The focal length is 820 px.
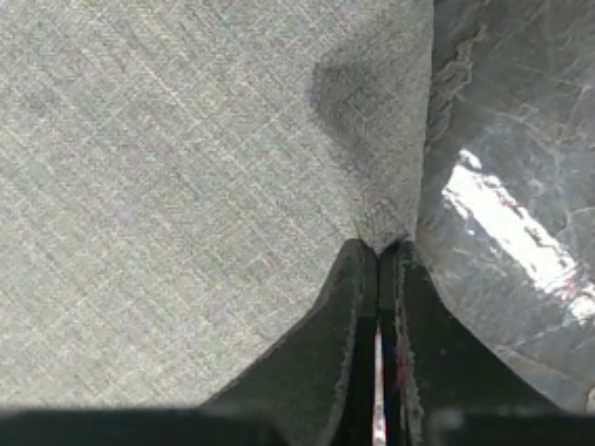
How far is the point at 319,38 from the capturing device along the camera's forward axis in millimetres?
183

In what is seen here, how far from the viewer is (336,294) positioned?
0.376 feet

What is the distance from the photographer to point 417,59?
176mm

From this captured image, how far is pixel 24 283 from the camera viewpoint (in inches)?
9.95

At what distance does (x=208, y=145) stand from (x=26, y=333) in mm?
97

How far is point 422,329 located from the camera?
0.10 meters

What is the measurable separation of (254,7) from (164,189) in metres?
0.06

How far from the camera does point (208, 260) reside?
8.88 inches

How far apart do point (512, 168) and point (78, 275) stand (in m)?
0.13

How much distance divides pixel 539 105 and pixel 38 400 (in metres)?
0.19

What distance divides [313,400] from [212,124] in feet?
0.43

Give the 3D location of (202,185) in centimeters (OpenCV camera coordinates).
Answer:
(-2.4, -1.0, 21.4)

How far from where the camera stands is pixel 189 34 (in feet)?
0.63

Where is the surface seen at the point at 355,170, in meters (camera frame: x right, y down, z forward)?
(0.014, -0.013, 0.195)

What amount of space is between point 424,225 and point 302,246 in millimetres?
33

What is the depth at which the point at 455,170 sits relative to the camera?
0.617ft

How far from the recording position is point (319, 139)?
19.5cm

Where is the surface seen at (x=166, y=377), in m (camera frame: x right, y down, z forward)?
(-0.038, 0.045, 0.253)

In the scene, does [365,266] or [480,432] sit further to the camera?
[365,266]
